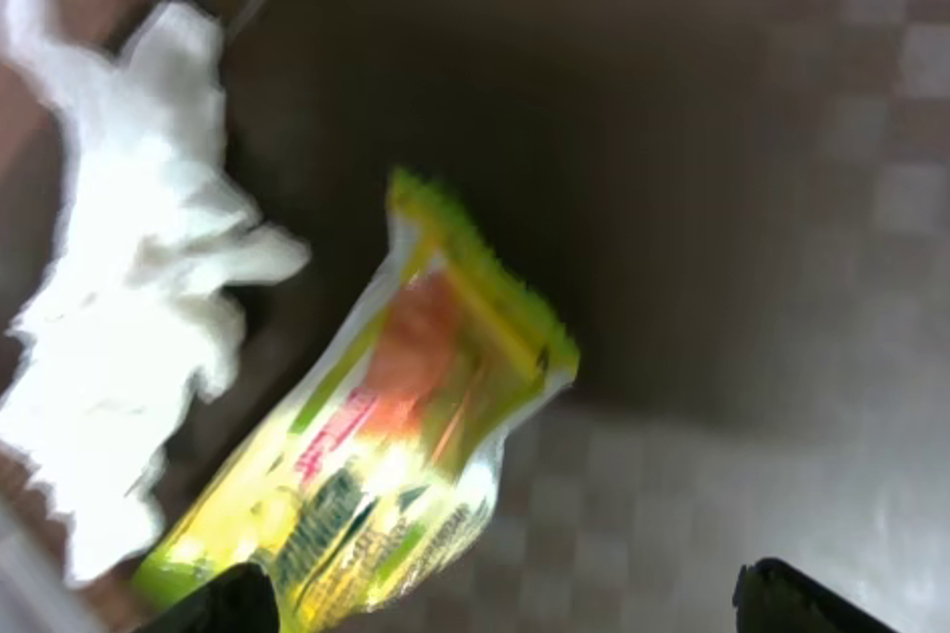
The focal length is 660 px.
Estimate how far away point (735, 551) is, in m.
0.15
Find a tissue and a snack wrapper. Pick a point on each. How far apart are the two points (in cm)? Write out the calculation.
Tissue: pixel (130, 325), depth ≈ 15.3 cm
Snack wrapper: pixel (349, 496), depth ≈ 16.1 cm
Gap across the image ≈ 6.5 cm
Depth gap = 16.1 - 15.3 = 0.8 cm
Distance = √(gap across the image² + depth gap²) = √(6.5² + 0.8²) = 6.5 cm
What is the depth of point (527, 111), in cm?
14.5
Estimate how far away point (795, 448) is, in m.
0.14
